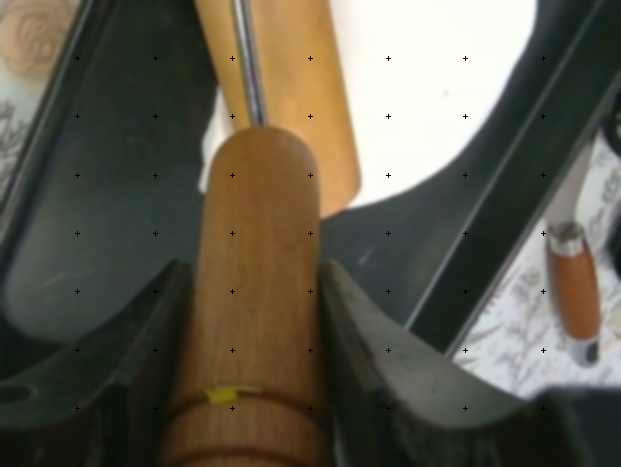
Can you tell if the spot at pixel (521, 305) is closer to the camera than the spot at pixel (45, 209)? nope
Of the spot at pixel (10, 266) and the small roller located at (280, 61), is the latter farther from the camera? nope
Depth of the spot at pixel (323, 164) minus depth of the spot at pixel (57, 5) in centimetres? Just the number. 3.0
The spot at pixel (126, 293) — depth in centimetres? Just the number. 24.9
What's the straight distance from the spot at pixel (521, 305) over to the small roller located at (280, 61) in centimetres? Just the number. 28.6
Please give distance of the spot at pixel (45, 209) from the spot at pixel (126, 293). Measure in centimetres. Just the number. 5.2
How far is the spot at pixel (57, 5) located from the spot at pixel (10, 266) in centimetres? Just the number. 9.3
